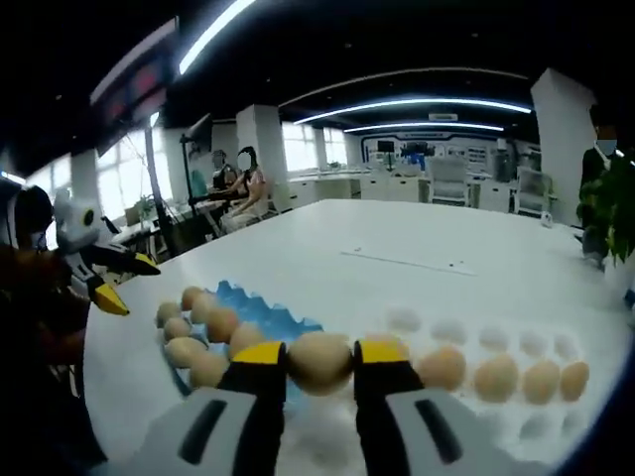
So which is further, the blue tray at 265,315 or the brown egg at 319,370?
the blue tray

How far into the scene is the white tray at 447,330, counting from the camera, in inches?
6.6 in

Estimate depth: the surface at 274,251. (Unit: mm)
512 mm

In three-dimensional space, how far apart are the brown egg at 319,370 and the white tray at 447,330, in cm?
15.4 cm

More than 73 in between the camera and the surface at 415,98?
yep

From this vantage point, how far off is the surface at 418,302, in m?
0.264 m

